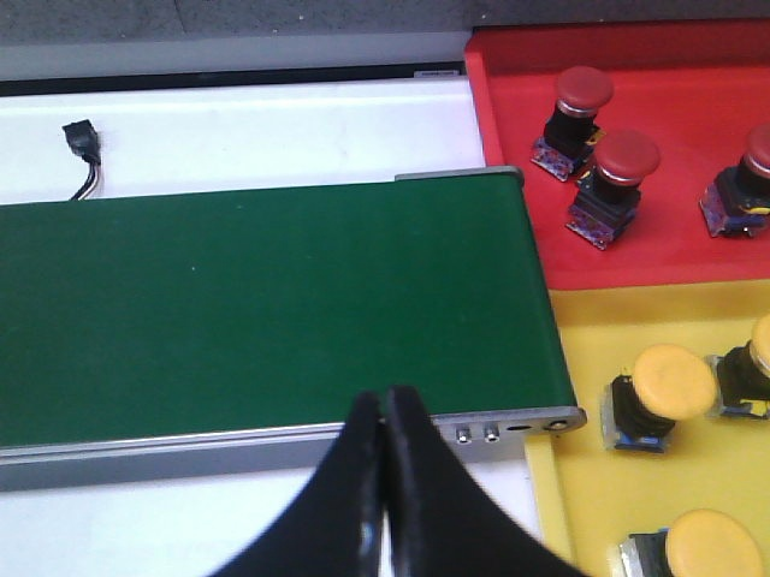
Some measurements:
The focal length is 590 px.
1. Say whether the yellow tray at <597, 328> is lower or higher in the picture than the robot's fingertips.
higher
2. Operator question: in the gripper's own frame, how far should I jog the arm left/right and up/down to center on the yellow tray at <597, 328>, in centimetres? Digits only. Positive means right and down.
(13.2, 9.4)
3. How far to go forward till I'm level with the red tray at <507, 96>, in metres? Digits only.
0.418
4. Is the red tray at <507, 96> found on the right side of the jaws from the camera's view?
yes
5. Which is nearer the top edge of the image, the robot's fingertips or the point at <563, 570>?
the robot's fingertips
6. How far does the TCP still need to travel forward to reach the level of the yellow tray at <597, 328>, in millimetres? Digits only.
245
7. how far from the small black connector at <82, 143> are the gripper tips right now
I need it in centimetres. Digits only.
43.6
